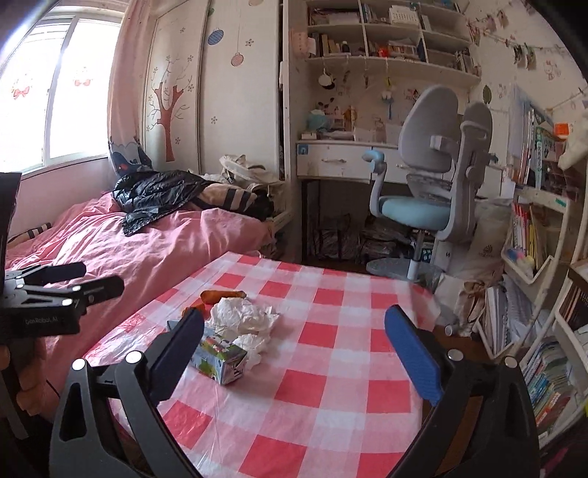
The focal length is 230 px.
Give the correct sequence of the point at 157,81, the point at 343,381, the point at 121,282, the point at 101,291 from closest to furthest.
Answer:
the point at 101,291 < the point at 121,282 < the point at 343,381 < the point at 157,81

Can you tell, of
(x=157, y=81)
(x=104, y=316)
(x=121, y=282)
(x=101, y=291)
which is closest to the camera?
(x=101, y=291)

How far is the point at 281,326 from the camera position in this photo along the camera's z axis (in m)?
0.365

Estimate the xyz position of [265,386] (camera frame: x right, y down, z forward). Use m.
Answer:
(-0.037, 0.179, 0.251)

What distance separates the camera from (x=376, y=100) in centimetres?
131.3

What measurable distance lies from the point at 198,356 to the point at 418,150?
30.23 inches

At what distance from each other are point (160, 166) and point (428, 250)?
1.983 m

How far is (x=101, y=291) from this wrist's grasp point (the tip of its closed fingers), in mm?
141

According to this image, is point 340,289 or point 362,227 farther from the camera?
point 362,227

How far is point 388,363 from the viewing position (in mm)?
273

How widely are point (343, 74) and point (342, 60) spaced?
185 mm

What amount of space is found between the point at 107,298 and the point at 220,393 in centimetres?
19.0

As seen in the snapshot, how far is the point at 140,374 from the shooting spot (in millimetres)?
57

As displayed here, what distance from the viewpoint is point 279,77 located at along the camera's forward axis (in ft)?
3.291

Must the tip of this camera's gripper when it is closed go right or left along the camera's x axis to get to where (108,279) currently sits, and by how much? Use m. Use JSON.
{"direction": "left", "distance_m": 0.142}

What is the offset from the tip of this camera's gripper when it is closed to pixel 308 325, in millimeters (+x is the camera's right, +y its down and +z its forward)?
(23, 95, 237)

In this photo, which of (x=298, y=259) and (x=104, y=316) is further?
(x=298, y=259)

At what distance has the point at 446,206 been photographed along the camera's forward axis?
609mm

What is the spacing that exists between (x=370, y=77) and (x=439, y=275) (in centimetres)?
140.4

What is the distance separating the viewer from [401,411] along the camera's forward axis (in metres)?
0.193

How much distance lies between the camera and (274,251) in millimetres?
1012

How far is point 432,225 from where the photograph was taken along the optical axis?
2.072ft

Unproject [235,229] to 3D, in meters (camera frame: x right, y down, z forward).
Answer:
(-0.193, -0.058, 0.726)

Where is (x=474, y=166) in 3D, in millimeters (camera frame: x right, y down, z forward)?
(524, -234, 471)

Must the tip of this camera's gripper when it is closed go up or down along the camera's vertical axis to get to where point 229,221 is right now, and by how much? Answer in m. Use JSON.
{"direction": "up", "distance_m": 0.126}

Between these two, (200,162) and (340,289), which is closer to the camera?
(340,289)

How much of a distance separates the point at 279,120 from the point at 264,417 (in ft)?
4.171
